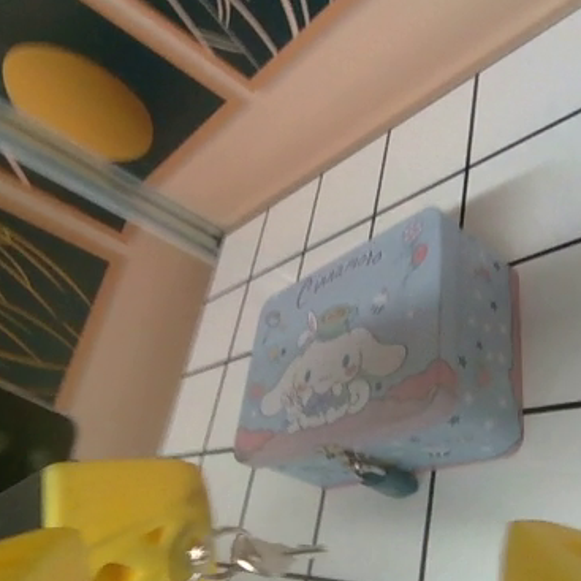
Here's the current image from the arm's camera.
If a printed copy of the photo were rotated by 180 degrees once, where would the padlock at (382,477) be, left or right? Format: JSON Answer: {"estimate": "left"}
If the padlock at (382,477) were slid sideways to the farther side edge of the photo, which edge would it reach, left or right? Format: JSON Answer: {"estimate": "left"}
